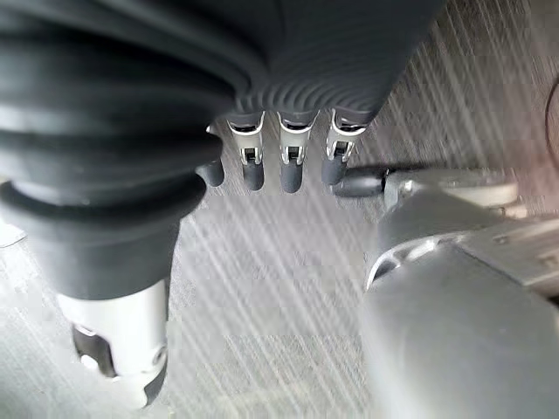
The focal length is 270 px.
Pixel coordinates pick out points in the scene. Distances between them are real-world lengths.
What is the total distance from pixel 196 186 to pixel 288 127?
9.4 cm

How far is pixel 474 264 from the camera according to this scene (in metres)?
0.133

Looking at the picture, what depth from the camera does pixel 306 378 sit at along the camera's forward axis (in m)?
0.743

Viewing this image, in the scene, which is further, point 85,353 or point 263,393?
point 263,393

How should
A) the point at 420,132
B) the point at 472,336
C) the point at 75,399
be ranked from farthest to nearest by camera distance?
the point at 75,399
the point at 420,132
the point at 472,336

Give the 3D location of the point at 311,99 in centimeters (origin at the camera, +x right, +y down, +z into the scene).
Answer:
(1.5, -4.0, 8.8)

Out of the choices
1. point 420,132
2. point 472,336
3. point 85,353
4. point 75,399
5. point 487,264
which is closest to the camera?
point 85,353

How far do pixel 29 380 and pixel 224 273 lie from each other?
950 millimetres

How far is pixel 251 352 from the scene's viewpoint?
75.6cm

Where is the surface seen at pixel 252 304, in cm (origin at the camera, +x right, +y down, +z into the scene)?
(-3.3, 20.9, 71.1)

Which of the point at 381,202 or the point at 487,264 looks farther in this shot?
the point at 381,202

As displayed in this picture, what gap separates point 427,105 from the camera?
509mm

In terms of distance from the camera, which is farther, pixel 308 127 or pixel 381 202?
pixel 381 202

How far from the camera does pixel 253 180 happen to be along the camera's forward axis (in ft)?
0.603

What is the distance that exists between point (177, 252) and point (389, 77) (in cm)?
69.3

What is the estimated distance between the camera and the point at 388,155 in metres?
0.547

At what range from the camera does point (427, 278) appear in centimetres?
13.7

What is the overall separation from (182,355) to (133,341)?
84.9 centimetres

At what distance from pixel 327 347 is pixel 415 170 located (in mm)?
473

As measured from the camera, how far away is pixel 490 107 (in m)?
0.490

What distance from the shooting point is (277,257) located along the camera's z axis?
0.660m

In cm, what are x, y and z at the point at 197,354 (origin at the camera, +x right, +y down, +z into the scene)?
(-19.7, 38.1, 79.9)

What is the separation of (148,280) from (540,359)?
0.118 m
